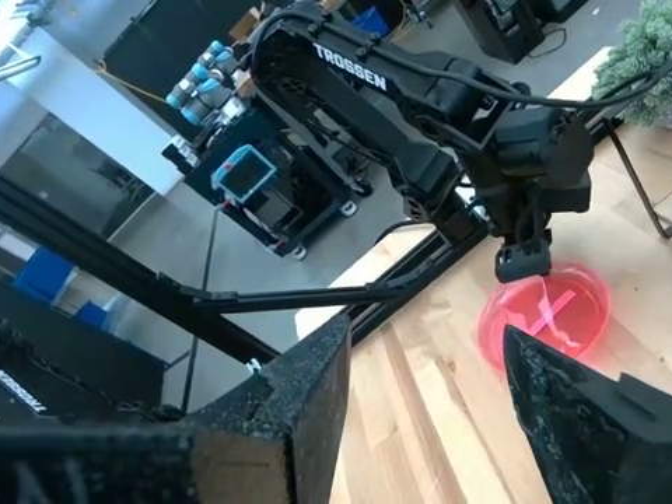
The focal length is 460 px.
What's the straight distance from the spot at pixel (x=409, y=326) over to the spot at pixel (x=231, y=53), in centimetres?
303.4cm

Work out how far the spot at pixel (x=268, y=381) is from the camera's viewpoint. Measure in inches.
2.9in

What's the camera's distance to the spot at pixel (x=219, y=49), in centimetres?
321.8cm

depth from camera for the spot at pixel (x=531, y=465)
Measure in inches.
16.5in

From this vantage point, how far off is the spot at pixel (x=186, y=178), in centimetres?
266.4cm

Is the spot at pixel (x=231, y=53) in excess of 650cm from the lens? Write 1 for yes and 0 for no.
0

